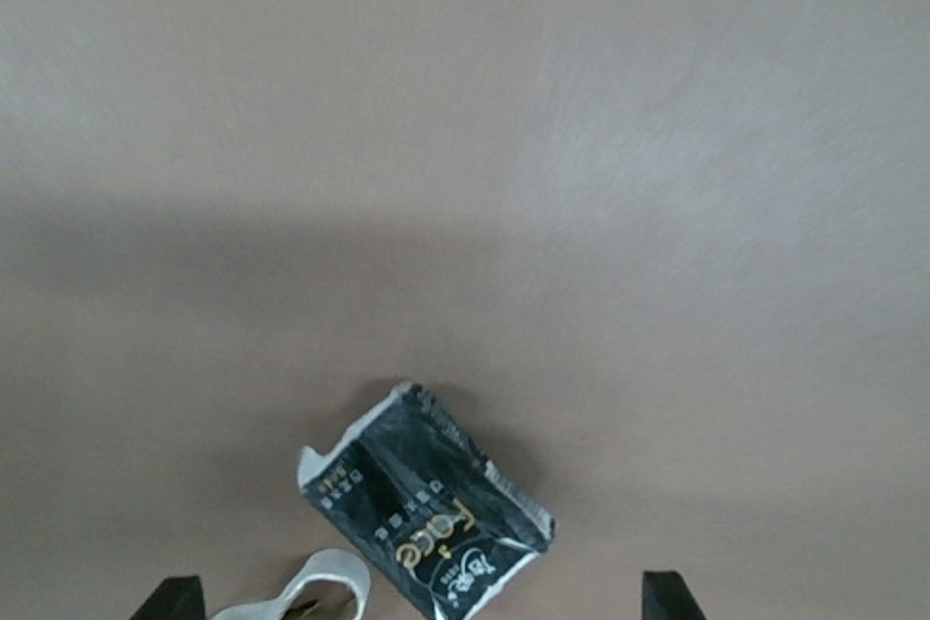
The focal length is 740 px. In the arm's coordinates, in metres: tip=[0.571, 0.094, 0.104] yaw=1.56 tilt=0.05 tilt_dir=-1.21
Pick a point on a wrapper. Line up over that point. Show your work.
Wrapper: at (425, 509)
Where the gripper would land: (447, 478)
Offset right in the image ≈ -0.007 m
Offset up in the image ≈ -0.009 m
Image right, in the arm's axes = (cos(yaw), sin(yaw)) = (cos(1.56), sin(1.56)) = (0.011, 1.000)
Image up, in the arm's axes = (-sin(yaw), cos(yaw)) = (-1.000, 0.011)
Move = offset right · image right + offset up · image up = -0.007 · (0.011, 1.000) + (-0.009) · (-1.000, 0.011) = (0.009, -0.007) m
Goal = tip + move = (0.571, 0.094) + (0.009, -0.007) = (0.580, 0.087) m
Distance to move = √(0.009² + (-0.007)²) = 0.011 m
Lined up to begin with (within 0.02 m)? 0.011 < 0.02, so yes
